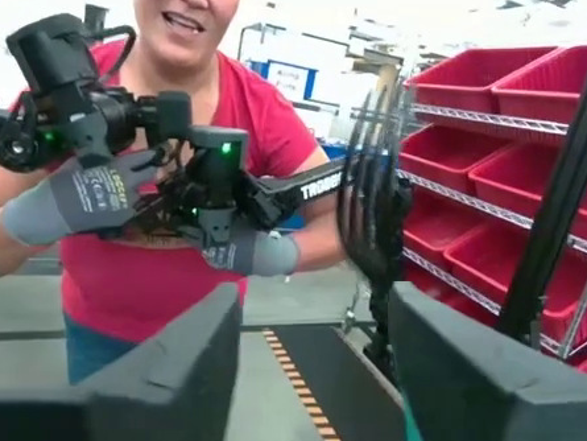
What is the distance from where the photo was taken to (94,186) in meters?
0.466

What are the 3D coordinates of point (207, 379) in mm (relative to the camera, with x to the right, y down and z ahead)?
(-15, 27, 71)

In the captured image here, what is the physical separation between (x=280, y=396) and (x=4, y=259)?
1.755m

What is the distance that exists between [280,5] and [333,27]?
1.463 feet

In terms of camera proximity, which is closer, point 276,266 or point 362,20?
point 276,266

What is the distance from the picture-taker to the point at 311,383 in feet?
7.257

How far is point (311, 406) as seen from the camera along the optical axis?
204.8 centimetres

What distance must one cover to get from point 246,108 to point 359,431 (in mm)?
1718

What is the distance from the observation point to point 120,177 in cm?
47.0

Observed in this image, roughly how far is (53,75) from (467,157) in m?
2.092

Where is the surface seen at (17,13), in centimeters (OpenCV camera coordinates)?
(-157.9, -118.2, 234.5)

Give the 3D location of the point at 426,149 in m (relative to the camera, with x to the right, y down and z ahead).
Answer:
(0.719, -0.383, 2.347)

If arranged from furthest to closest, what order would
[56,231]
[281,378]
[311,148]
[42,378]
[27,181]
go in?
1. [281,378]
2. [42,378]
3. [311,148]
4. [27,181]
5. [56,231]

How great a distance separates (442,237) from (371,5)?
2080mm

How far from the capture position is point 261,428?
1833mm

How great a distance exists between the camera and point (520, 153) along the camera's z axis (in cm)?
186.4

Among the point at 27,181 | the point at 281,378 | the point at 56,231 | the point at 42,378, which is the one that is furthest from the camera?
the point at 281,378

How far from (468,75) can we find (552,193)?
1954 mm

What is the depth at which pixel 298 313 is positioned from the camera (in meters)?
2.932

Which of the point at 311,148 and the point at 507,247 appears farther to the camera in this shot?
the point at 507,247

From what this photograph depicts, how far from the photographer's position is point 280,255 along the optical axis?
641 millimetres

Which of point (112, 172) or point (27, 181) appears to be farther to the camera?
point (27, 181)

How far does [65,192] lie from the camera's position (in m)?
0.468
